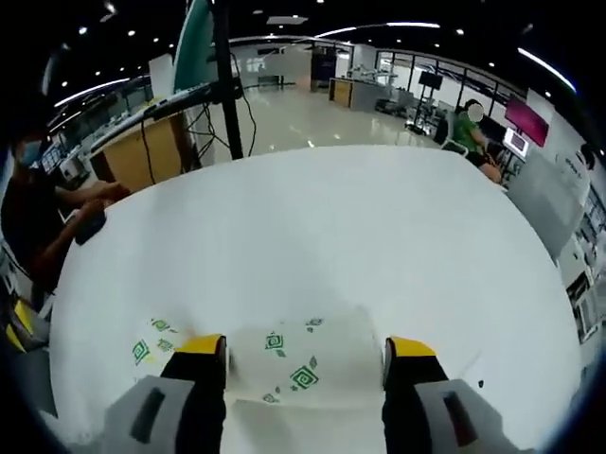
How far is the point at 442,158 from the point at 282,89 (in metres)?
5.658

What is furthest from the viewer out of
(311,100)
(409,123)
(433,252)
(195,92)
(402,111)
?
(311,100)

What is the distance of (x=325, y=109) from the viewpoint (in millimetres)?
3343

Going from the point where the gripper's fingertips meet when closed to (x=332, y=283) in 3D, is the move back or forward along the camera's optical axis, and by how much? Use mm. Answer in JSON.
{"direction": "forward", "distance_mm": 63}

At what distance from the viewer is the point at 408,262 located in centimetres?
21.0

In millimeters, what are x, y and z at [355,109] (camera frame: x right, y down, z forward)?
(1071, -2772, 3413)

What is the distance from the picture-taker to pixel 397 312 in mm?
171

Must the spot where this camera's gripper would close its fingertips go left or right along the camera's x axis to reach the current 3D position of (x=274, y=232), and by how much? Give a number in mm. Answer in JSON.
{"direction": "left", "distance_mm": 47}

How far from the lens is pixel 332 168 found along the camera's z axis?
33.5 centimetres

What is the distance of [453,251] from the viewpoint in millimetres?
224

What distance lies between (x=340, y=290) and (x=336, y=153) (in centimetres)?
30.3

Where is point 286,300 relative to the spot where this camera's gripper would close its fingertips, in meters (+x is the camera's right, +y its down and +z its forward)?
(-0.028, 0.000, 0.050)

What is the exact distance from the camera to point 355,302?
0.586 ft

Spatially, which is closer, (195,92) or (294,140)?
(195,92)

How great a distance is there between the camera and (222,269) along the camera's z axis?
0.638 feet

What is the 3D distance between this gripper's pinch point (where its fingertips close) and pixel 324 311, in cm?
4.6

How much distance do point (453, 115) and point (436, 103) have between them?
2.507m

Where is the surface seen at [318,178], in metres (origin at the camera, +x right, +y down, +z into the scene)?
(0.023, -0.101, 0.312)

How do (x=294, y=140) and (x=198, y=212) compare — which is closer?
(x=198, y=212)

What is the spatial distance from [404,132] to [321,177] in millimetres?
3516

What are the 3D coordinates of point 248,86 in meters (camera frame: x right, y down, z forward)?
(-1.463, -4.014, 3.849)

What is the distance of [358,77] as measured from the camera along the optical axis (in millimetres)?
3209

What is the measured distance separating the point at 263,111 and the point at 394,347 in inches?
158.66

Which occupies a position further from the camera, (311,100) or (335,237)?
(311,100)

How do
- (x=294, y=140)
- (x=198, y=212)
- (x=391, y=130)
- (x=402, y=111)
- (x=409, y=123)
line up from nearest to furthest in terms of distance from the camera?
1. (x=198, y=212)
2. (x=294, y=140)
3. (x=391, y=130)
4. (x=409, y=123)
5. (x=402, y=111)

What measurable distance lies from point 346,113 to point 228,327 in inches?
158.99

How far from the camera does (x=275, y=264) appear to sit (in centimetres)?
20.2
